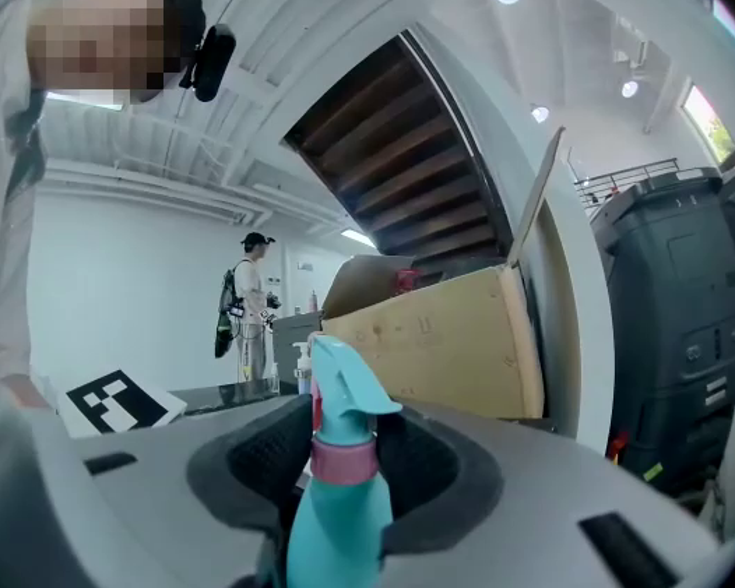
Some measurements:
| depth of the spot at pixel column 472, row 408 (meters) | 0.37 |
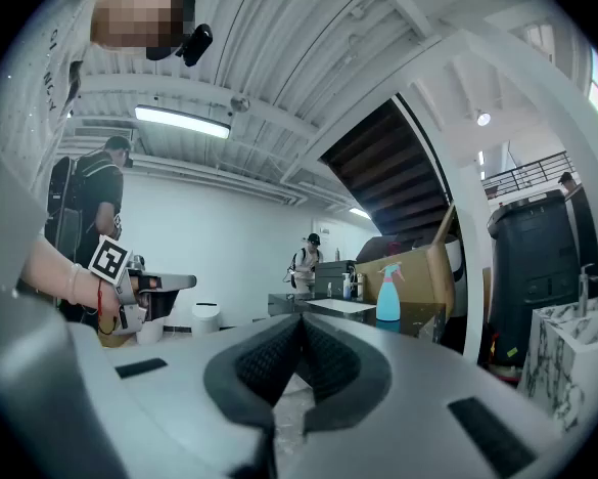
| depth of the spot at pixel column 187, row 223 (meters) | 2.25 |
